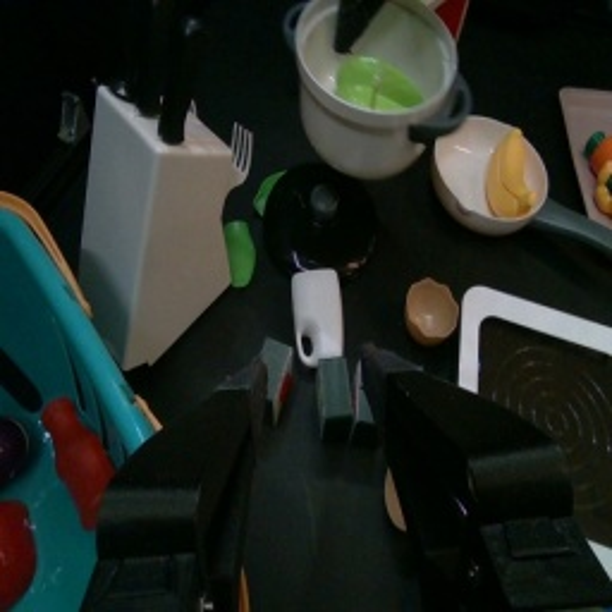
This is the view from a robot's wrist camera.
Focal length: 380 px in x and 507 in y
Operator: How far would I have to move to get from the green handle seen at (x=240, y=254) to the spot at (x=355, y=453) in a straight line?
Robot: approximately 17 centimetres
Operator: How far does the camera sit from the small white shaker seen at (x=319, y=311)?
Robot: approximately 31 centimetres
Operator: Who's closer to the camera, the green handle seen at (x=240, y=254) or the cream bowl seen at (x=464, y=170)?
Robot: the green handle
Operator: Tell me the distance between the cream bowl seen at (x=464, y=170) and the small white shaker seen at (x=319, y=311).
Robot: approximately 22 centimetres
